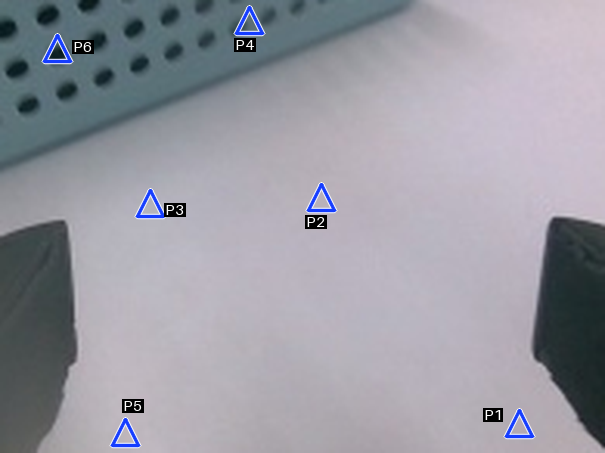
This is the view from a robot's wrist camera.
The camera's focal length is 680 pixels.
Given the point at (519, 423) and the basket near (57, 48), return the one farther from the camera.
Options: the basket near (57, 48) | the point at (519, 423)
the basket near (57, 48)
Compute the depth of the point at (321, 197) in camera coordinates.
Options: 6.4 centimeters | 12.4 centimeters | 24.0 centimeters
24.0 centimeters
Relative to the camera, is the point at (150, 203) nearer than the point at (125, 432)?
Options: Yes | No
No
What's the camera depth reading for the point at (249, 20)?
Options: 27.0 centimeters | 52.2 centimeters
27.0 centimeters
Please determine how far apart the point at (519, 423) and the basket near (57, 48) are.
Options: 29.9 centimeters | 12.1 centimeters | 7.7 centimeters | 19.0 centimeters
19.0 centimeters
